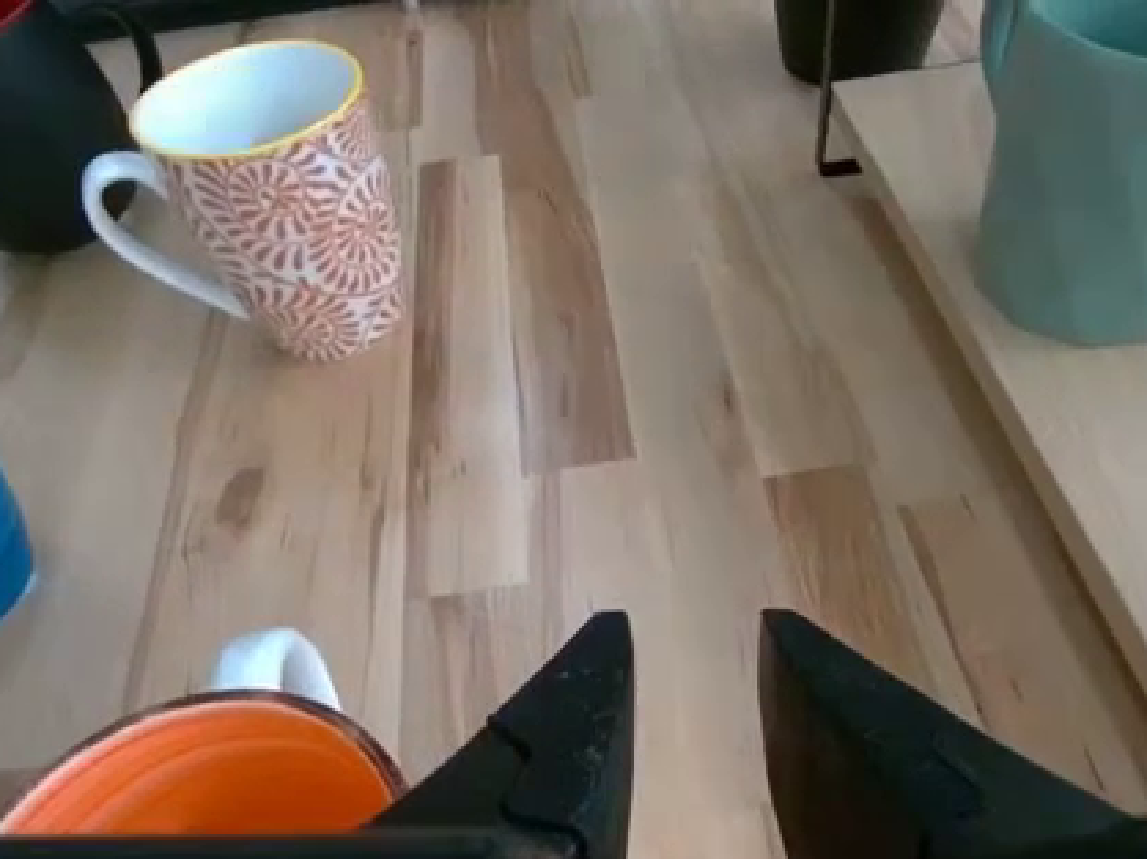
Edge to edge, the yellow-rimmed mug at (x=262, y=163) spans 109 millimeters.
The distance from the orange mug at (x=245, y=758) to the handle at (x=122, y=166) is 246 millimeters.
